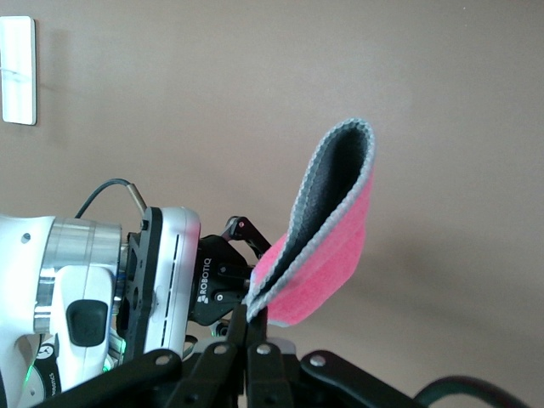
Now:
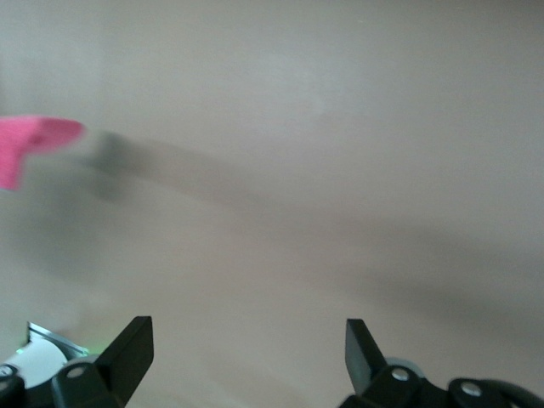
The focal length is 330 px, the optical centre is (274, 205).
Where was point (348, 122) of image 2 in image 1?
[440, 113]
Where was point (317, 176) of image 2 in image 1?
[399, 168]
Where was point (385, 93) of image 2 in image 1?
[485, 83]
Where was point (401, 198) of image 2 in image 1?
[493, 197]
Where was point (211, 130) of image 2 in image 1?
[286, 115]
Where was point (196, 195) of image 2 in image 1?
[263, 183]
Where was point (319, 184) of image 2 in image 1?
[400, 177]
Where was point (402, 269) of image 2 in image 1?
[487, 273]
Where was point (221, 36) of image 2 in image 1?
[306, 18]
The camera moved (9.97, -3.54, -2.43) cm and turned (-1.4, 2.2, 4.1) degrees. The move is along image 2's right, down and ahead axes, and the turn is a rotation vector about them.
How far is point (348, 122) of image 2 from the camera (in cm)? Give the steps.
In image 1: (440, 113)
Lens distortion: small
Without the rotation = (440, 113) rotated by (1.4, -2.2, -4.1) degrees = (418, 95)
Parallax in x = 418 - 348 = 70 px
Pixels from centre = 418 - 274 = 144 px
Depth = (focal length · move right - pixels from centre · move ahead) / parallax = (330 · 9.97 - 144 · (-2.43)) / 70 = (3290.1 - (-349.92)) / 70 = 3640.02 / 70 = 52.0 cm
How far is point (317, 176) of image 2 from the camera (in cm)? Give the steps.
In image 1: (399, 168)
Lens distortion: small
Without the rotation = (399, 168) rotated by (1.4, -2.2, -4.1) degrees = (382, 152)
Parallax in x = 382 - 317 = 65 px
Pixels from centre = 382 - 274 = 108 px
Depth = (focal length · move right - pixels from centre · move ahead) / parallax = (330 · 9.97 - 108 · (-2.43)) / 65 = (3290.1 - (-262.44)) / 65 = 3552.54 / 65 = 54.7 cm
